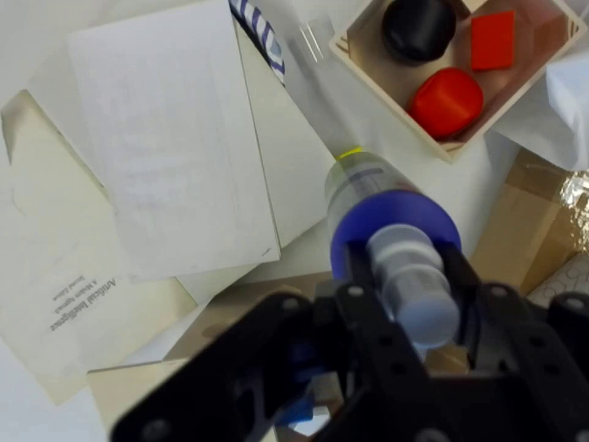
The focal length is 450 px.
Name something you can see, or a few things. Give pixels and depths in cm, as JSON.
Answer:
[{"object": "cardboard box", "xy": [528, 209], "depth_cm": 37.0}]

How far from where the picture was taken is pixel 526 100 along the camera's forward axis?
0.363 metres

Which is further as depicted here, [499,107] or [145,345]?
[145,345]

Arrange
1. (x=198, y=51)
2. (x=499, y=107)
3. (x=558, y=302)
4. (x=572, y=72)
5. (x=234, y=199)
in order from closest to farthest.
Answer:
(x=558, y=302) < (x=572, y=72) < (x=499, y=107) < (x=198, y=51) < (x=234, y=199)

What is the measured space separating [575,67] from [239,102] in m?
0.250

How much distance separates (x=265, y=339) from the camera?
10.5 centimetres

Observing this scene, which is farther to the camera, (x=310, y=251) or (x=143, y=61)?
(x=310, y=251)

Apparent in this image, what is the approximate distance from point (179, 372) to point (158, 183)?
326 millimetres

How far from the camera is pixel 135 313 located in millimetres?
430

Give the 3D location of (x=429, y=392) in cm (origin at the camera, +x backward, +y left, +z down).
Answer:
(-7.9, -2.4, 3.0)

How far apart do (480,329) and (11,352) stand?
508 mm

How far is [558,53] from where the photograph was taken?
12.46 inches

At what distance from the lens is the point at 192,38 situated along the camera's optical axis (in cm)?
36.8

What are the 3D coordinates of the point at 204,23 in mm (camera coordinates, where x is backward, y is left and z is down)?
(-364, 72, -158)

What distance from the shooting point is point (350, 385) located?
0.347 ft

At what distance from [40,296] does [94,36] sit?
9.48 inches

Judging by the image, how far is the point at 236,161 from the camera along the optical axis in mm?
392

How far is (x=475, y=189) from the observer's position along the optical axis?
1.369ft
